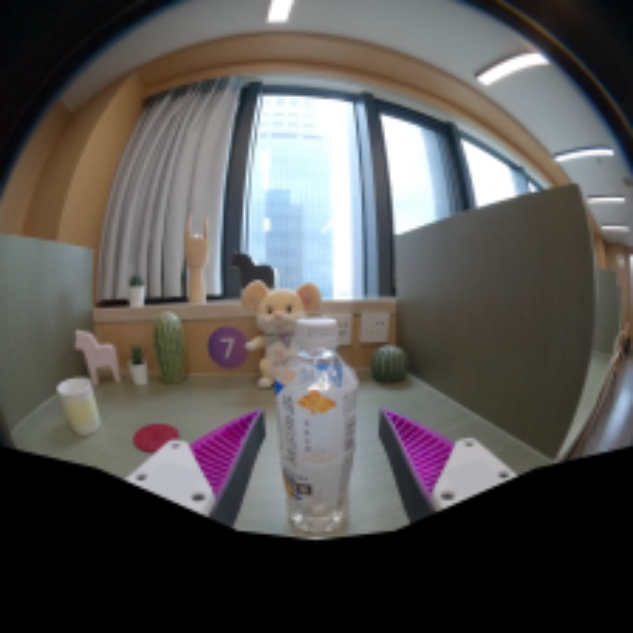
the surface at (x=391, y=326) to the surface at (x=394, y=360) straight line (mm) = 162
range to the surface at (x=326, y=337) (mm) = 177
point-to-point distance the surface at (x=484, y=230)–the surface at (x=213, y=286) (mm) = 936
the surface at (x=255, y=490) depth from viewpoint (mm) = 238
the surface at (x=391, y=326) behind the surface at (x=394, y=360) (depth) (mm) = 137
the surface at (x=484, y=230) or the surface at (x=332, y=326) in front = surface at (x=332, y=326)
